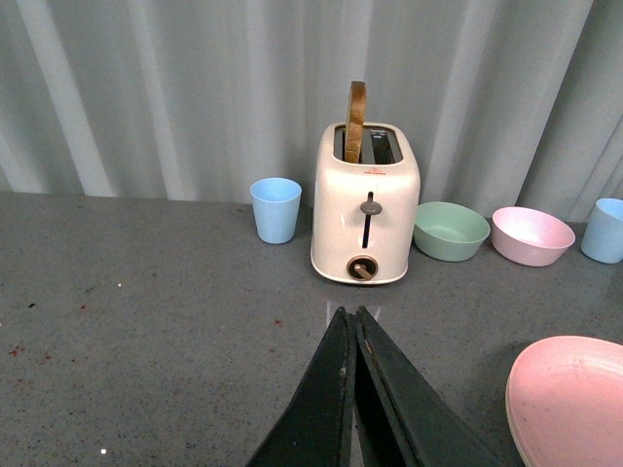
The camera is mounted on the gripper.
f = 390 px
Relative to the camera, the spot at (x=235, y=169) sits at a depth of 701 millimetres.
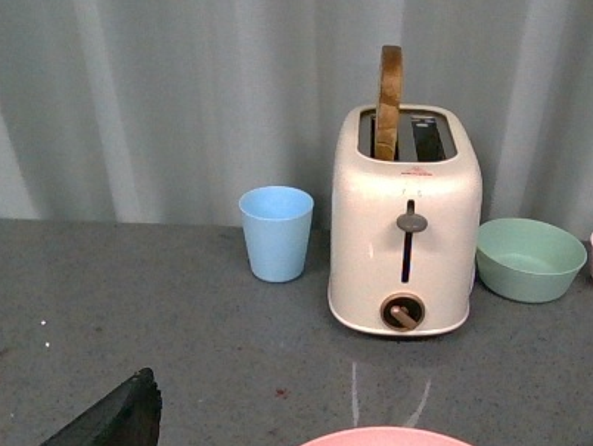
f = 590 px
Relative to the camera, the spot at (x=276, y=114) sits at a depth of 687 millimetres.
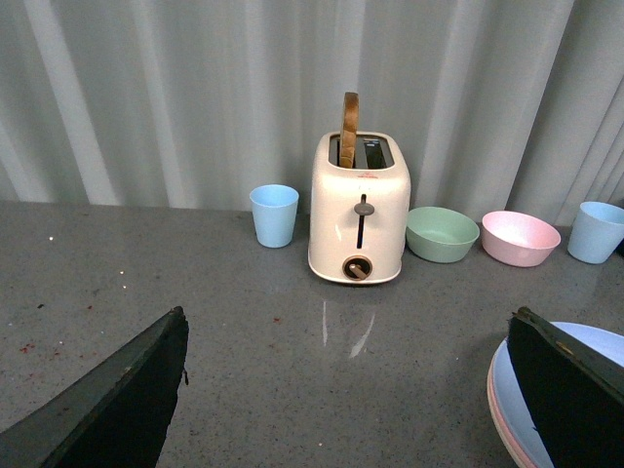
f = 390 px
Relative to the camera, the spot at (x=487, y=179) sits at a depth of 677 millimetres.
